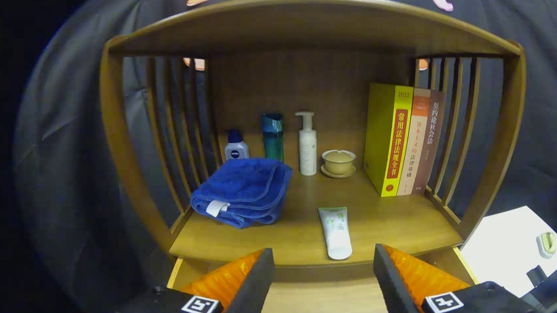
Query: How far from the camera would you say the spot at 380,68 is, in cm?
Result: Estimated at 46.4 cm.
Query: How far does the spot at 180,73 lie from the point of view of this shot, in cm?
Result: Depth: 38.9 cm.
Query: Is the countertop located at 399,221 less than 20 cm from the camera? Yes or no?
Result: No
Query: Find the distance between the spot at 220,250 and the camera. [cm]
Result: Maybe 33.2 cm.
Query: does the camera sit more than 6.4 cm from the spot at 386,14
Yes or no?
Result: Yes
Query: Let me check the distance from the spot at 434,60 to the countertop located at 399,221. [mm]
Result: That's roughly 416 mm.
